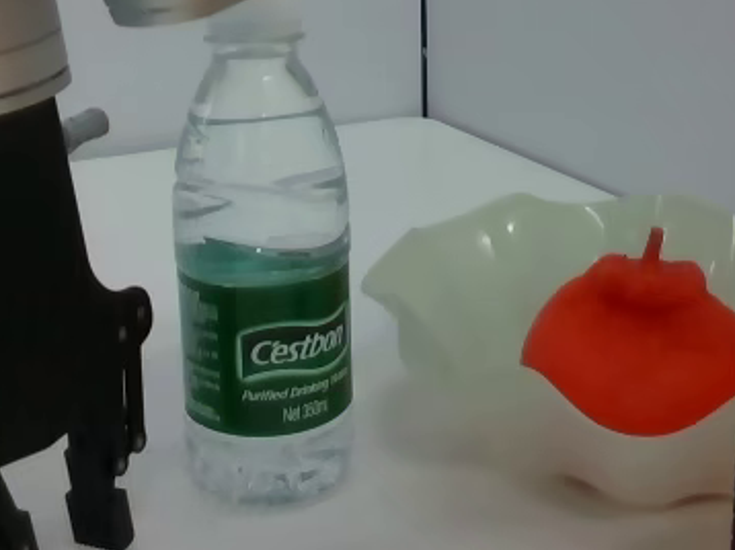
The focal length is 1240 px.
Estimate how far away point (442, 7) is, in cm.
91.8
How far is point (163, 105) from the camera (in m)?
0.874
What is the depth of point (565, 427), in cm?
39.3
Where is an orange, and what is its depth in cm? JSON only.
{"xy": [641, 345], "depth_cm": 42.8}
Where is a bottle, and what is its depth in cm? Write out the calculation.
Pixel: (259, 294)
Edges: (251, 35), (277, 502)
Apparent span = √((277 - 251)² + (502 - 35)²) = 468 px
Actual span ≈ 15.9 cm
Depth = focal length × actual span / apparent span = 1240 × 15.9 / 468 = 42.1 cm
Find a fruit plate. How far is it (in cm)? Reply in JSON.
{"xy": [471, 271], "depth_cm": 53.5}
